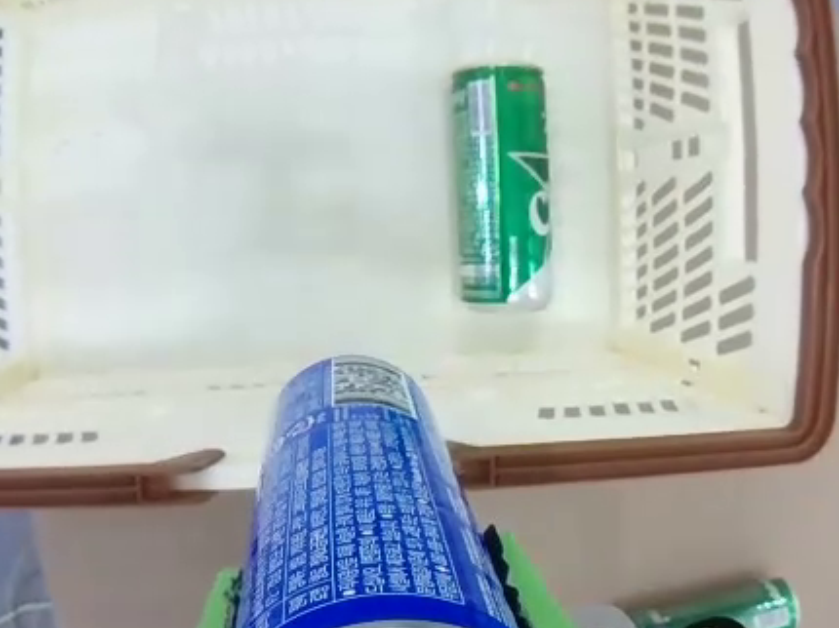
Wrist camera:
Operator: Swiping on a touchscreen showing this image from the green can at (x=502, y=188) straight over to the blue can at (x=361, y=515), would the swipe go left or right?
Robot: Left
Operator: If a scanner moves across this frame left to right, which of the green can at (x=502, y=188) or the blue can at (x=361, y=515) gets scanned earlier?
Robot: The blue can
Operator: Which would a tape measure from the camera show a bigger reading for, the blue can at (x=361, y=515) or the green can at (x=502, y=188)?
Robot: The green can
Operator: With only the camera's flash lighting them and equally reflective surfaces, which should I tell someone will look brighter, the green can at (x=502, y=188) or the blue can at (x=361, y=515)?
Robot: The blue can
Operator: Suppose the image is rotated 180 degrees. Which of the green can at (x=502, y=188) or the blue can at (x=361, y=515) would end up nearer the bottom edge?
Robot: The green can
